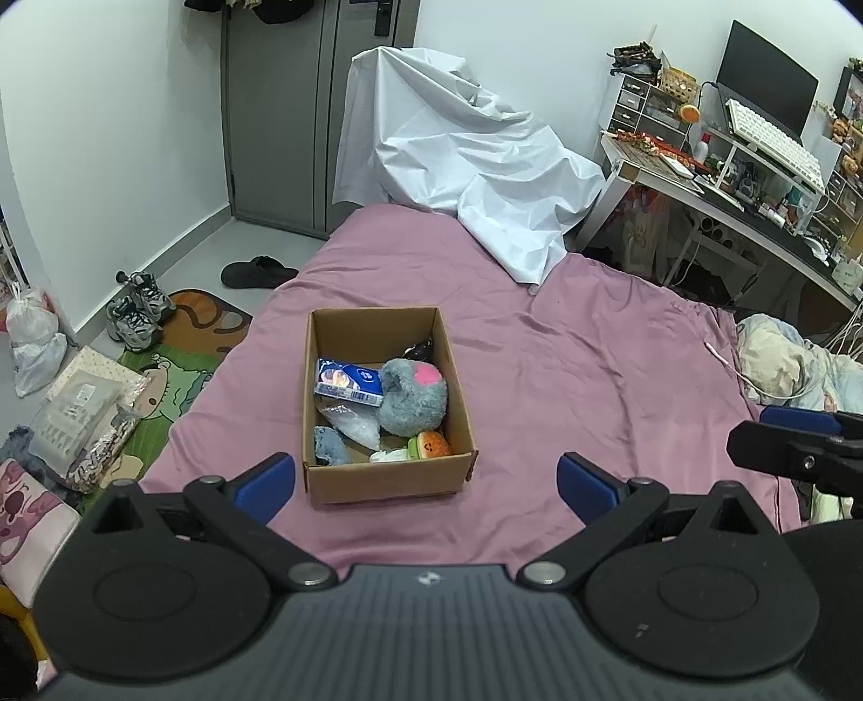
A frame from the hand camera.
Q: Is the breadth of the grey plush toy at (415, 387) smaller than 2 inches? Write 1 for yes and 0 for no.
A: 0
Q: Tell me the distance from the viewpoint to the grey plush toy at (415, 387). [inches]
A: 15.8 inches.
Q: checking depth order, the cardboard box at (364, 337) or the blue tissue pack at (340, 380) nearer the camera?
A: The blue tissue pack.
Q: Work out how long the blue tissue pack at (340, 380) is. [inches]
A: 2.8 inches.
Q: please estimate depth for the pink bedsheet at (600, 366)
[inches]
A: 22.4 inches.
